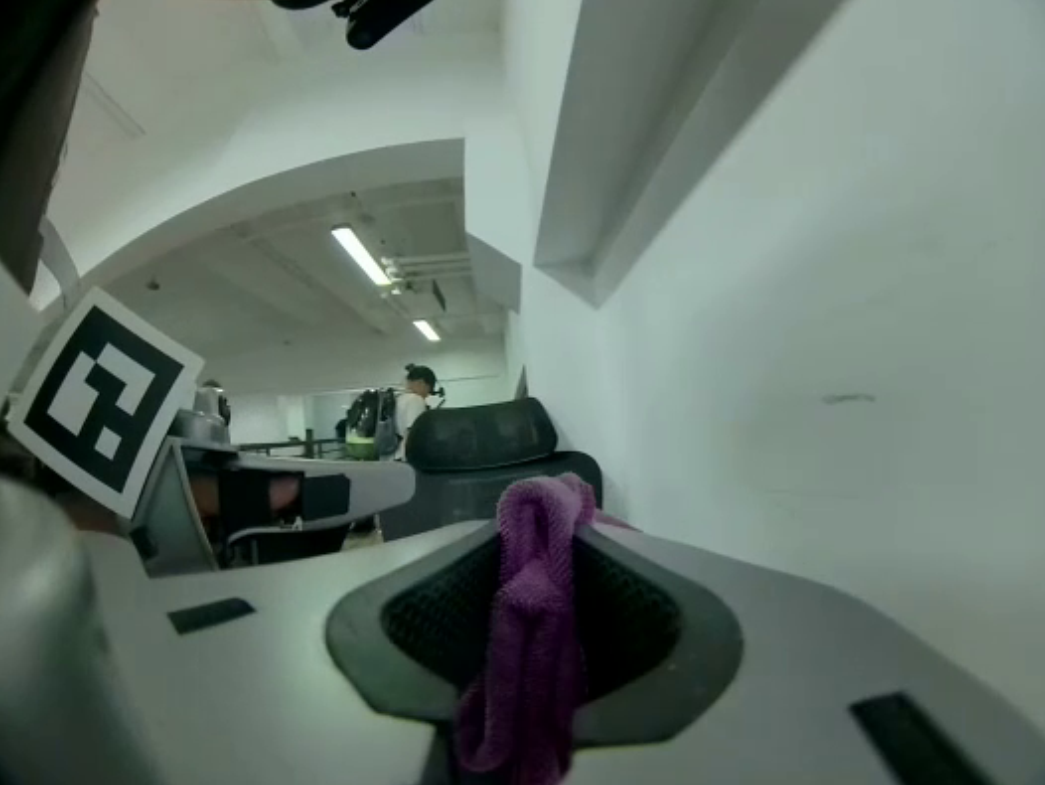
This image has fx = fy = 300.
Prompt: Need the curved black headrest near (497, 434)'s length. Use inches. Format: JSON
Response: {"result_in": 14.9}

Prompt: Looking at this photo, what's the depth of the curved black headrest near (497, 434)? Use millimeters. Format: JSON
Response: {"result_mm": 772}

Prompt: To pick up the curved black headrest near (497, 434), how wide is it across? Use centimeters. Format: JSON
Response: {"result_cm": 15.9}

